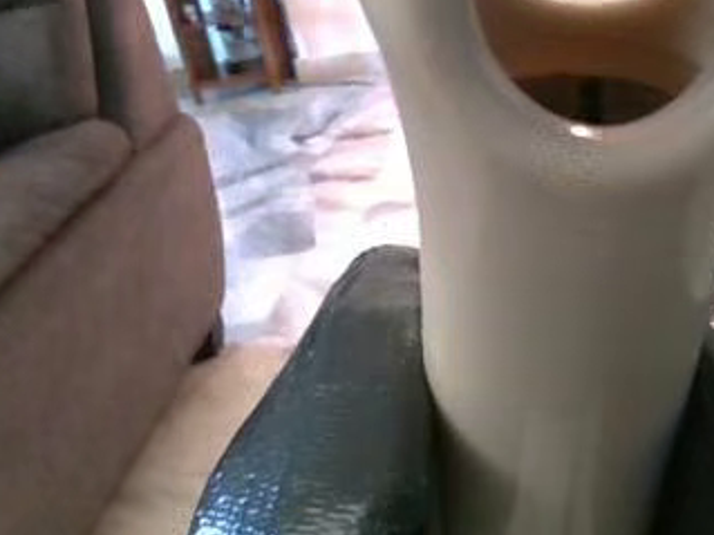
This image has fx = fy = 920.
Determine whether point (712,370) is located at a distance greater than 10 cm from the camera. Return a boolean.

False

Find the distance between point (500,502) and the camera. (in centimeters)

7.2 cm

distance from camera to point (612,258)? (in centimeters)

5.6 cm

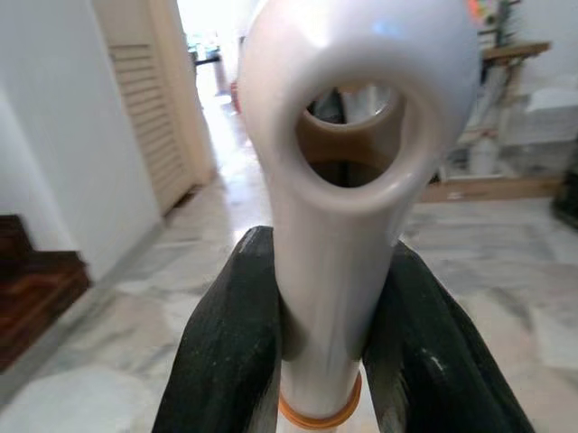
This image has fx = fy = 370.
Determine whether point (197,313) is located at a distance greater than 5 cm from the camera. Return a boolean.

True

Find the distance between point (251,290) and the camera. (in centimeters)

6.4 cm

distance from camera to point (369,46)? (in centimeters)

5.6 cm

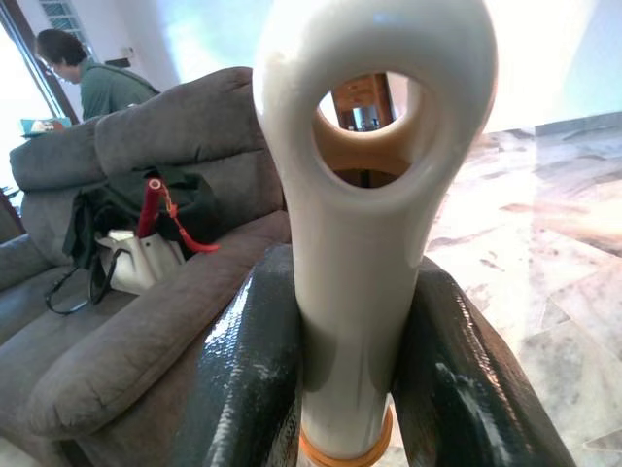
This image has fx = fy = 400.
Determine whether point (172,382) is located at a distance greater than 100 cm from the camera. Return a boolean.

False

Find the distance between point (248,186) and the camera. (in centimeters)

101.0 cm

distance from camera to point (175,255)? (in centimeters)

102.0 cm

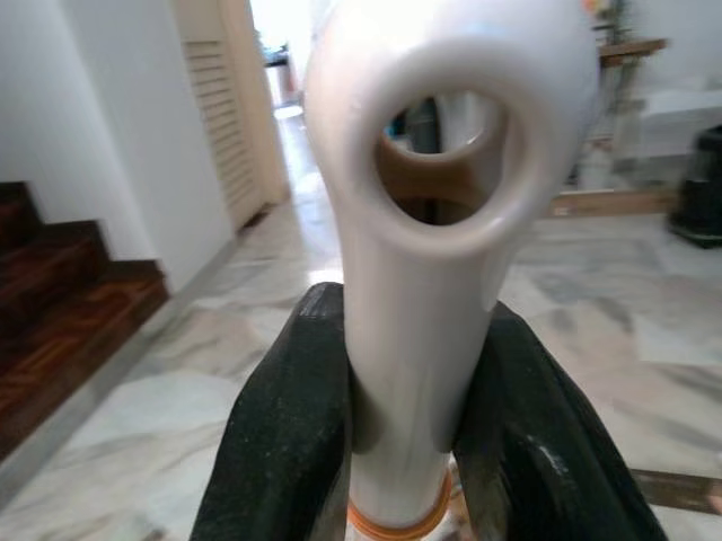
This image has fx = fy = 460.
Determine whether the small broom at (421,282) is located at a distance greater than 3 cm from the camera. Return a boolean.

True

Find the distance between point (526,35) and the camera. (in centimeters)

6.0 cm

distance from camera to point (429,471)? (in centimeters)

8.8 cm

